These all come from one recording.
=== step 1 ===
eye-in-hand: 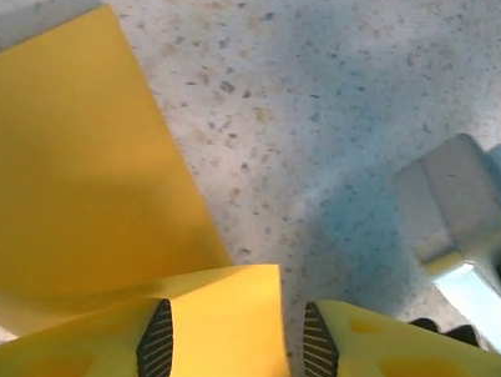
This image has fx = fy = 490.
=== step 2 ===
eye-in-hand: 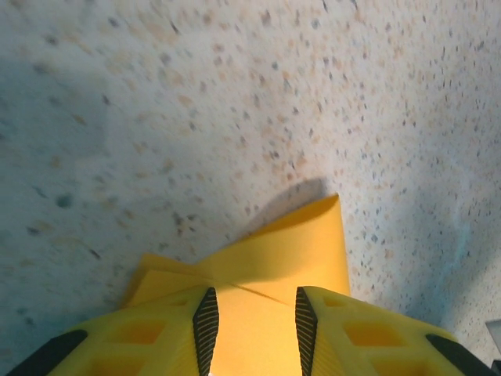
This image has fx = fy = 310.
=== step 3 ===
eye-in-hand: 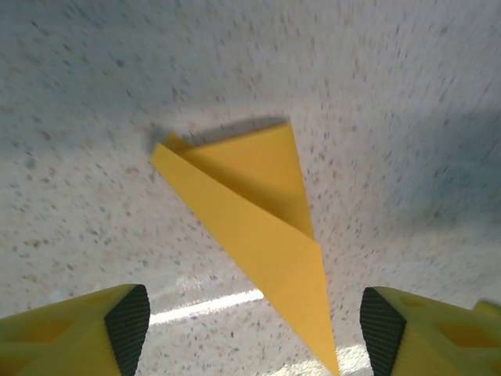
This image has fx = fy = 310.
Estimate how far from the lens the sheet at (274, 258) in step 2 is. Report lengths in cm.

10.4 cm.

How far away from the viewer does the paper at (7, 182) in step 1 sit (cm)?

10.7 cm.

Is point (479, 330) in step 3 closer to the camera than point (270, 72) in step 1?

Yes.

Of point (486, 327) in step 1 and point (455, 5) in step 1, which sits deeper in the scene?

Point (455, 5) in step 1.

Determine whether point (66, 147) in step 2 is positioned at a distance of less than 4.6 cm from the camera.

No.

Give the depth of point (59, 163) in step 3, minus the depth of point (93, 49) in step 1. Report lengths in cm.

2.9 cm.

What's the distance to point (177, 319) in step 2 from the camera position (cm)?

6.8 cm.

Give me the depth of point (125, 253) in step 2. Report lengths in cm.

7.8 cm.

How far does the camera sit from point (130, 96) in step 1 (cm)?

12.3 cm.

